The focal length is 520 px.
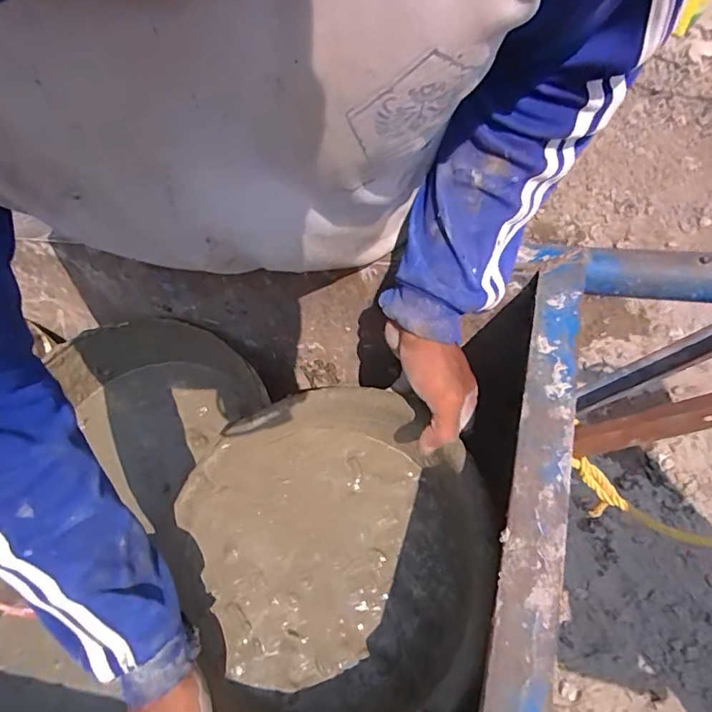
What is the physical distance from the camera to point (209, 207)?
0.952 feet

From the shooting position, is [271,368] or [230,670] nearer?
[230,670]

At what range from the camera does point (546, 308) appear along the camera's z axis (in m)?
0.402

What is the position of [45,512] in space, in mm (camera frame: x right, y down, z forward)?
(-193, 98, 309)

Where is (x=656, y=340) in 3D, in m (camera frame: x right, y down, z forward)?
(0.793, -0.038, 1.392)

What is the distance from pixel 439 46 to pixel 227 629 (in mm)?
456

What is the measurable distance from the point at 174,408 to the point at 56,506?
376 millimetres

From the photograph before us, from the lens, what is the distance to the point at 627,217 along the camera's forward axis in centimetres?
161.3

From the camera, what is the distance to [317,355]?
0.644m

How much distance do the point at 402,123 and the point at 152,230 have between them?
0.512ft

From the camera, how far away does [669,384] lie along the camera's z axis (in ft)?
4.384

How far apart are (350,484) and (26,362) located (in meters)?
0.299

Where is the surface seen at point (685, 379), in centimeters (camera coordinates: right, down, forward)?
(83.6, 6.4, 133.4)

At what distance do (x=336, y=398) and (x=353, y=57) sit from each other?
33.1 cm

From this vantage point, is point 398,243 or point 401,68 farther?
point 398,243

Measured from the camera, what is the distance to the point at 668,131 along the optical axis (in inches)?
69.53

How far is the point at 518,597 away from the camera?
28.9 centimetres

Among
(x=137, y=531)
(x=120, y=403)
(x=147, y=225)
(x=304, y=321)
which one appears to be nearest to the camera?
(x=147, y=225)

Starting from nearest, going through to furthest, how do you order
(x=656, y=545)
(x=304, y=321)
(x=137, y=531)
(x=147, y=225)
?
(x=147, y=225) < (x=137, y=531) < (x=304, y=321) < (x=656, y=545)

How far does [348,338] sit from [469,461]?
0.744ft

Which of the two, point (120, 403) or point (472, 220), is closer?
point (472, 220)

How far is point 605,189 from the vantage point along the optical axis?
1.665 m

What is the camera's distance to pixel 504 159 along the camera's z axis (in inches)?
13.97
